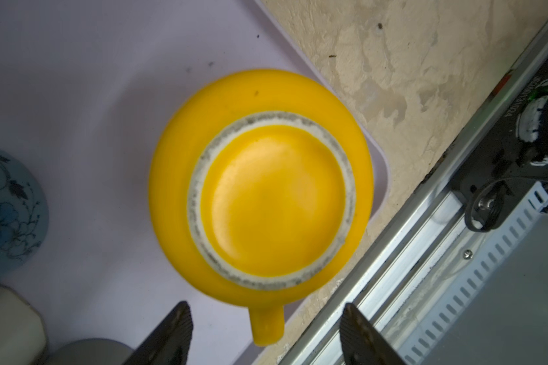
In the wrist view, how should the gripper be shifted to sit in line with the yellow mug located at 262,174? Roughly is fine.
2 mm to the left, 63 mm up
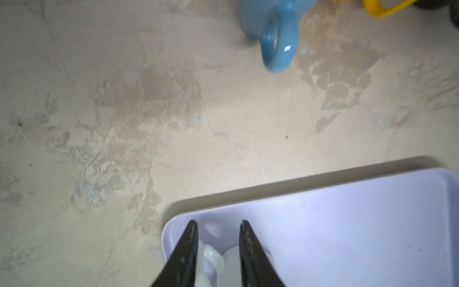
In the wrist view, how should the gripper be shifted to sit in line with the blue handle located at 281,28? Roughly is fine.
43 mm to the right, 102 mm up
